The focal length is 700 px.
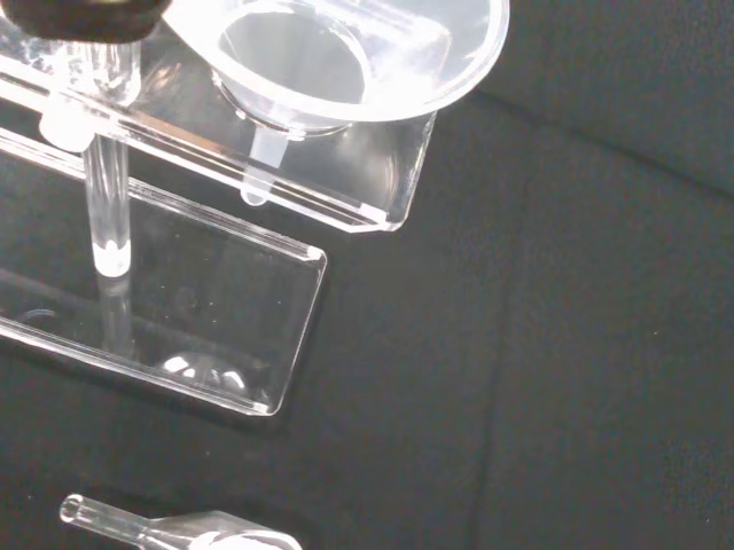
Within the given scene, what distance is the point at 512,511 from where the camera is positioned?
359 mm

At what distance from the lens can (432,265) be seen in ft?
1.328

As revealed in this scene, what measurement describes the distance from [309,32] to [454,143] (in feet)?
0.874

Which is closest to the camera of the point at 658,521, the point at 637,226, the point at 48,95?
the point at 48,95

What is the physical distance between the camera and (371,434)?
35.4 cm

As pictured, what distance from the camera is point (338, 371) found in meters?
0.362

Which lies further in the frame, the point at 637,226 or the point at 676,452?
the point at 637,226

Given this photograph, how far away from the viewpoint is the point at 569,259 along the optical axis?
1.432ft

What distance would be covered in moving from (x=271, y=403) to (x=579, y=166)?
0.265 meters

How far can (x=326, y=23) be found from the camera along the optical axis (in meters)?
0.192

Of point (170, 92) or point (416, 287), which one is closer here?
point (170, 92)

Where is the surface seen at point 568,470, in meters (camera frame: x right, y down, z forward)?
(0.106, 0.104, 0.378)

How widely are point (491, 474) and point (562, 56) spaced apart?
309 millimetres

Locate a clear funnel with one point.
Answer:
(343, 59)

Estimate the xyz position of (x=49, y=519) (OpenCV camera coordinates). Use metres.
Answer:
(-0.135, 0.103, 0.298)

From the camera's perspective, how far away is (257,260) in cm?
37.3

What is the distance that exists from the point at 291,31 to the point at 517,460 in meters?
0.264

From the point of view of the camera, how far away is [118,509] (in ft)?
1.001
